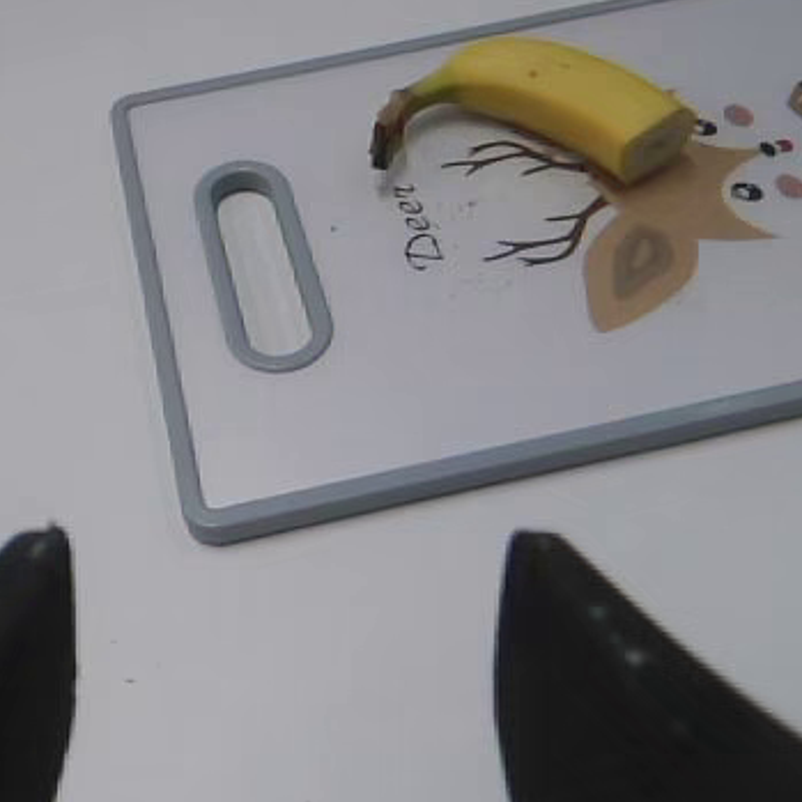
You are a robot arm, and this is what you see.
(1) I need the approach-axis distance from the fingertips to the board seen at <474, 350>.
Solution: about 10.9 in
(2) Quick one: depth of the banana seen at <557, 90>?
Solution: about 17.8 in
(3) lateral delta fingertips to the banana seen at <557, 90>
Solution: 4.4 in right
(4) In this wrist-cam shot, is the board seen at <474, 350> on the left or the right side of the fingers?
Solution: right
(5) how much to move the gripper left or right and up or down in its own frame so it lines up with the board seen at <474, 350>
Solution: 2.9 in right, 3.3 in down
